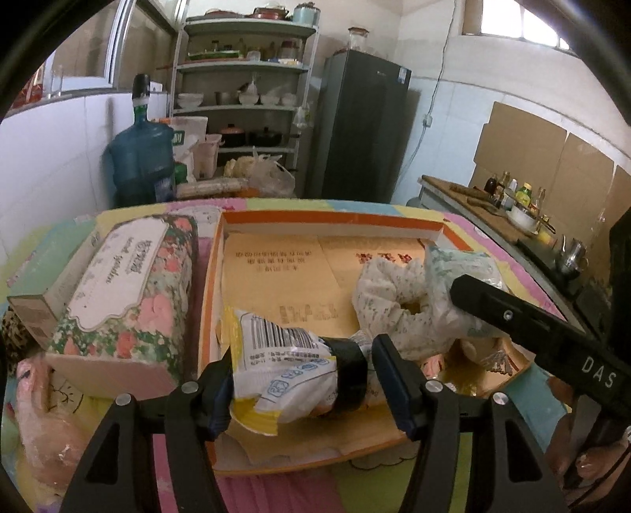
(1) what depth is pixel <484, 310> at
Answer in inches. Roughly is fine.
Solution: 4 in
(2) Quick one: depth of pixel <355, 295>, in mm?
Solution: 188 mm
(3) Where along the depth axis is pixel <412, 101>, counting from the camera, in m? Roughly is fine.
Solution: 1.57 m
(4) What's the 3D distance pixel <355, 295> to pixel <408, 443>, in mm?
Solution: 117 mm
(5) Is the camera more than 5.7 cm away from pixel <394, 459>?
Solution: yes
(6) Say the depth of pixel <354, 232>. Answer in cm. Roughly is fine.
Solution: 28 cm
